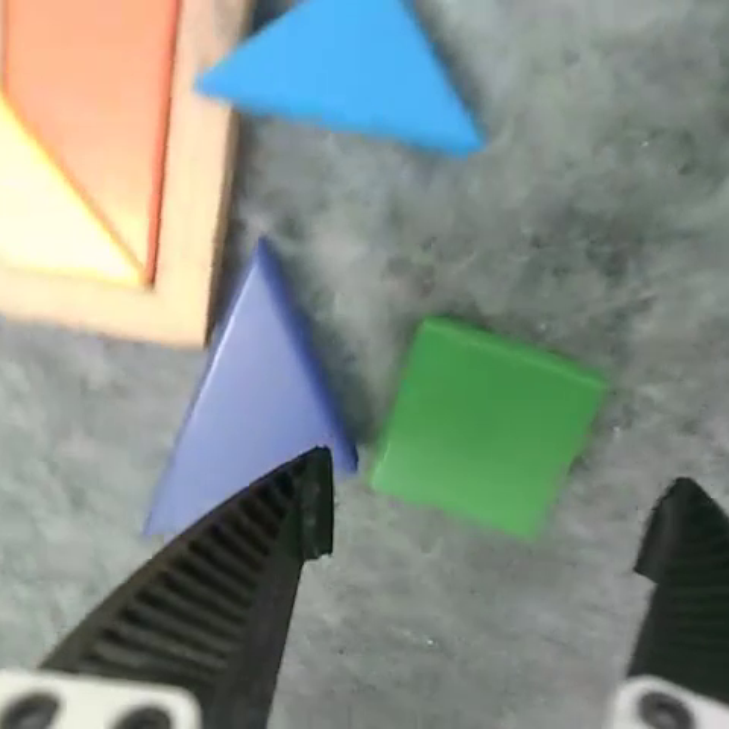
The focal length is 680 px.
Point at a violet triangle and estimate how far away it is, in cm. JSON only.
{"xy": [251, 401], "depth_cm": 13.0}
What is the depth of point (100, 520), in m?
0.151
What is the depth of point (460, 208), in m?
0.127
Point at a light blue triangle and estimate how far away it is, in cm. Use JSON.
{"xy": [342, 69], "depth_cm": 11.1}
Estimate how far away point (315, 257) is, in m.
0.130
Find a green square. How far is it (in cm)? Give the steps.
Pixel: (485, 427)
Endpoints: (396, 399), (574, 458)
Span in the image = sqrt((574 - 396)^2 + (458 - 399)^2) = 188 px
Real span ≈ 3.6 cm
Distance = focal length * real span / span in the image = 680 * 3.6 / 188 = 13.0 cm
